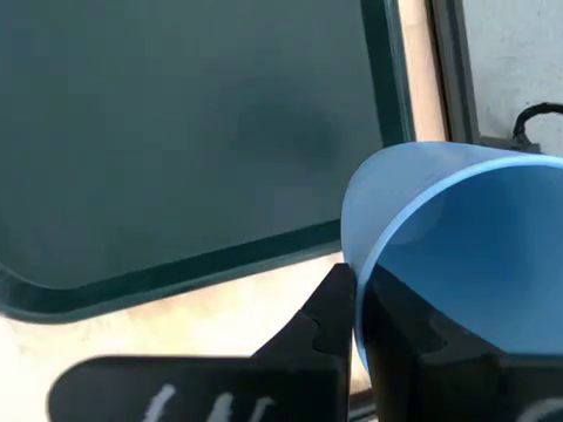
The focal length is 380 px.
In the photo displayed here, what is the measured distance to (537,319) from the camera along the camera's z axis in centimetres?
11.6

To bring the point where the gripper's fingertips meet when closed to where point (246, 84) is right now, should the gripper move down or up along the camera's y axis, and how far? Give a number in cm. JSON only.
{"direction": "up", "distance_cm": 10.9}

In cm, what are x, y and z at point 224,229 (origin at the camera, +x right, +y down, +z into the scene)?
(-4.4, 1.5, 30.7)

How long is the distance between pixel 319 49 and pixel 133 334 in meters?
0.275

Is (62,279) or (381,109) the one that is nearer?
(381,109)

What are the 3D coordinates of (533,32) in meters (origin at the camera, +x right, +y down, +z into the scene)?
(0.216, -0.154, 0.307)

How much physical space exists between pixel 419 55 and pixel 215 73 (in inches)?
5.70

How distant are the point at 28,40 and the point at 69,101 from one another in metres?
0.042

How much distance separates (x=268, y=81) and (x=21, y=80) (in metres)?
0.164

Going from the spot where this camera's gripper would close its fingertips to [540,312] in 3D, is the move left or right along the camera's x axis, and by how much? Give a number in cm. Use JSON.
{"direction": "right", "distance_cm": 6.5}

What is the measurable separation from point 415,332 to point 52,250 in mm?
312

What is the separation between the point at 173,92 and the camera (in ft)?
0.898

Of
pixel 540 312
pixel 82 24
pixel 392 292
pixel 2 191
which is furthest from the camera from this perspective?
pixel 2 191

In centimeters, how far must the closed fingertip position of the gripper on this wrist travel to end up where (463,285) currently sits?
6.7

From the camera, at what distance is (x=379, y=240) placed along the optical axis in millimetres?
86

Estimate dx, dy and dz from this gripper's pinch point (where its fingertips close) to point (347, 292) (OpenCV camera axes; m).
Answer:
(-0.005, -0.001, -0.025)

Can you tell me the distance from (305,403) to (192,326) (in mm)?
317

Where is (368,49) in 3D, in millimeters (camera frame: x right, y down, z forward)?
(64, -117, 272)

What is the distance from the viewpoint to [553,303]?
0.374ft

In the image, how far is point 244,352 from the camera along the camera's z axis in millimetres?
341

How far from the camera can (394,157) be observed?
13.7cm

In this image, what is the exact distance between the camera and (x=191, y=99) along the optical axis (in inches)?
10.87

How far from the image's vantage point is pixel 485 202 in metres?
0.148

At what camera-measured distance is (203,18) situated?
0.262m

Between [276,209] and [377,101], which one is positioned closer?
[377,101]

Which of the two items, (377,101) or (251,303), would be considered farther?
(251,303)

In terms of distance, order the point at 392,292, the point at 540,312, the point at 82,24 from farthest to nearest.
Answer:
the point at 82,24, the point at 540,312, the point at 392,292
